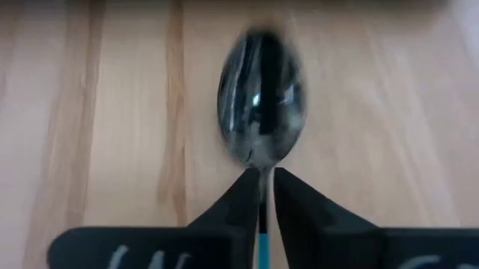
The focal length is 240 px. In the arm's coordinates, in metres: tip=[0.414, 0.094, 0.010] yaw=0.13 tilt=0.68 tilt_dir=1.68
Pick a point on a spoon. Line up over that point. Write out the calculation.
Spoon: at (260, 101)
Where the gripper would land: (260, 180)
Offset right in the picture ≈ -0.002 m
Offset up in the picture ≈ 0.030 m
Picture right, in the arm's axes = (cos(yaw), sin(yaw)) = (cos(0.13), sin(0.13)) = (0.992, 0.130)
Picture up, in the arm's axes = (-sin(yaw), cos(yaw)) = (-0.130, 0.992)
Move = offset right · picture right + offset up · picture up = -0.002 · (0.992, 0.130) + 0.030 · (-0.130, 0.992) = (-0.006, 0.029) m
Target = tip + move = (0.414, 0.094) + (-0.006, 0.029) = (0.408, 0.123) m
Distance to move = √((-0.006)² + 0.029²) = 0.030 m
Lined up before moving (within 0.02 m)? 0.030 ≥ 0.02, so no
